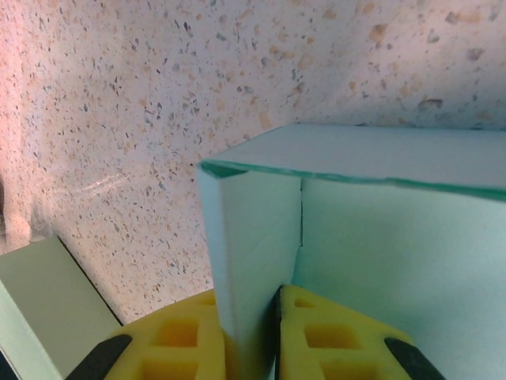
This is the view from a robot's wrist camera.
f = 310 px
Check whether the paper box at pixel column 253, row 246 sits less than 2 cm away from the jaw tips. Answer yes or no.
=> no
